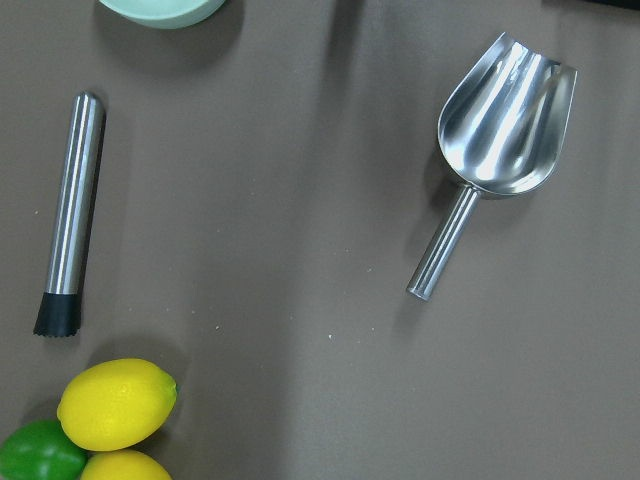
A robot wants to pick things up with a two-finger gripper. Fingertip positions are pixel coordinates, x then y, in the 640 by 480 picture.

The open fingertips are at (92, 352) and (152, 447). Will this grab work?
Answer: Yes

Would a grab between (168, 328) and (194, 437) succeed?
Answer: No

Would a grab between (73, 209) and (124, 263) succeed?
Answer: No

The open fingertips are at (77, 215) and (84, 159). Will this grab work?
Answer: No

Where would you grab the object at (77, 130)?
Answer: [[52, 211], [103, 216]]

